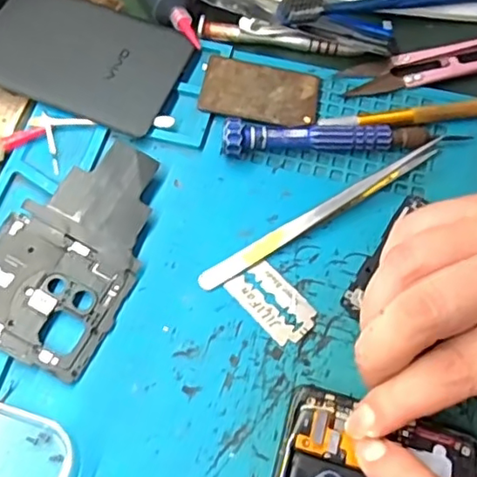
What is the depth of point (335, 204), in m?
0.274
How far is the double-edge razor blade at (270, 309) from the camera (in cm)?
25.9
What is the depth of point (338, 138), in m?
0.286
